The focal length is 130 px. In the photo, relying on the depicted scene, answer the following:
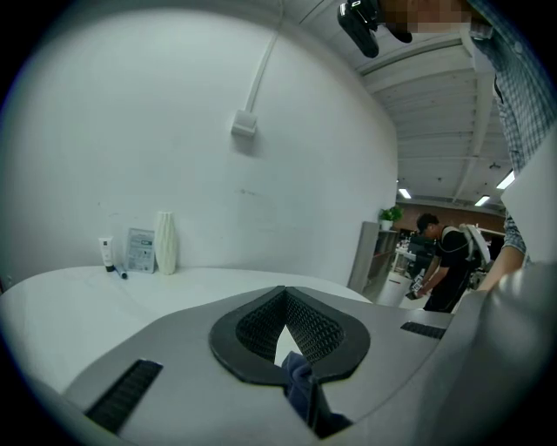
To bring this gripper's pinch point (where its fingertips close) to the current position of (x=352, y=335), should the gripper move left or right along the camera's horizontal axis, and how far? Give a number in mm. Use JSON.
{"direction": "right", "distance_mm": 23}

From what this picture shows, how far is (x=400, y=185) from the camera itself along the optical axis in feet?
10.83

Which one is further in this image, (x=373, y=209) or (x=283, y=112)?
(x=373, y=209)

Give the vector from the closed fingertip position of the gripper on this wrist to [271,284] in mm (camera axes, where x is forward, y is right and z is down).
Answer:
(337, -48, 170)

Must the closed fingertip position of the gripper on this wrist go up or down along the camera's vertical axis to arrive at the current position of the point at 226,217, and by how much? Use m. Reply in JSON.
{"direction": "up", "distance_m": 0.073}

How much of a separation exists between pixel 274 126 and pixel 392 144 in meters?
1.77

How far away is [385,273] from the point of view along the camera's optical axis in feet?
4.40

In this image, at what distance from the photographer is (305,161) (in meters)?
0.62

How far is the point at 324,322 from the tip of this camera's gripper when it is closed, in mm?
52

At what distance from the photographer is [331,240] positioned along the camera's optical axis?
2.686ft

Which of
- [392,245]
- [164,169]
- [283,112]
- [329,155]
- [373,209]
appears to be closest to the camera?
[164,169]

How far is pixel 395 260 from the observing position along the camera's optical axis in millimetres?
2546

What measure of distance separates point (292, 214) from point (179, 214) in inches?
18.83

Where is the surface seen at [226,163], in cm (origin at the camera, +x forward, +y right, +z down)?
(45.0, -20.9, -22.3)

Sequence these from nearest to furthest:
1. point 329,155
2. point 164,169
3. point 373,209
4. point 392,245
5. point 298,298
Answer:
point 298,298 < point 164,169 < point 329,155 < point 373,209 < point 392,245

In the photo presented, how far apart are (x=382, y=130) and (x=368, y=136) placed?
47.6cm

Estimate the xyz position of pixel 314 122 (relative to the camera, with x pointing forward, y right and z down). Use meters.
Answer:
(0.612, 0.179, -0.552)

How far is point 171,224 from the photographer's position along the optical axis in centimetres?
34.3

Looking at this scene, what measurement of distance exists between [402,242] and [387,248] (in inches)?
108.73

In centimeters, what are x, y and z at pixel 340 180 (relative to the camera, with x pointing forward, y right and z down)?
(77.8, 37.3, -26.6)

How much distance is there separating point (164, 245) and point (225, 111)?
20.92 inches

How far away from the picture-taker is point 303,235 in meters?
0.69

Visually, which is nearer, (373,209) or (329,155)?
(329,155)

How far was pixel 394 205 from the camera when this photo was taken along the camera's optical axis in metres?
1.45

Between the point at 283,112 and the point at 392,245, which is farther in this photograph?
the point at 392,245

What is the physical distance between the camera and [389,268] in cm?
135.1

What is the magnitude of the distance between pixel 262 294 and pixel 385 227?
4.832 feet
